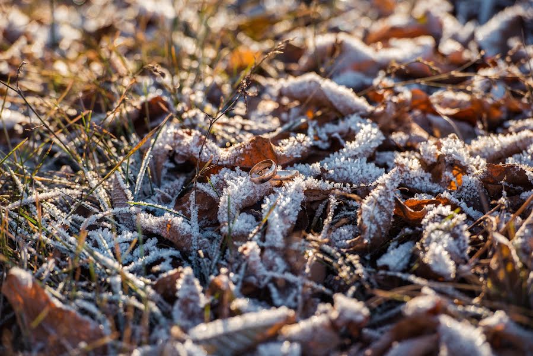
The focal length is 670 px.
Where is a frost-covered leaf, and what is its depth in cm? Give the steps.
Position in the image: (379, 209)
Endpoints: (369, 245), (392, 169)
Apparent size = √((392 − 369)² + (245 − 169)²) = 79 px
Actual size ≈ 5.7 cm
Depth = focal length × actual size ÷ apparent size = 670 × 5.7 ÷ 79 = 48.3 cm
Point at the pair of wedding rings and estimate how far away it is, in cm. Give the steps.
Position in the image: (270, 172)
Endpoints: (249, 171), (297, 174)
Apparent size = √((297 − 249)² + (174 − 171)²) = 48 px
Actual size ≈ 3.7 cm
Depth = focal length × actual size ÷ apparent size = 670 × 3.7 ÷ 48 = 51.6 cm
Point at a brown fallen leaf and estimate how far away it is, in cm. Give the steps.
Position in the image: (416, 208)
Endpoints: (394, 213), (449, 200)
Apparent size = √((449 − 394)² + (213 − 200)²) = 57 px
Actual size ≈ 4.2 cm
Depth = focal length × actual size ÷ apparent size = 670 × 4.2 ÷ 57 = 49.4 cm
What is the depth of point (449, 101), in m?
0.670
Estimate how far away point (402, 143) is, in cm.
59.8
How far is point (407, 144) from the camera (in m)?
0.598
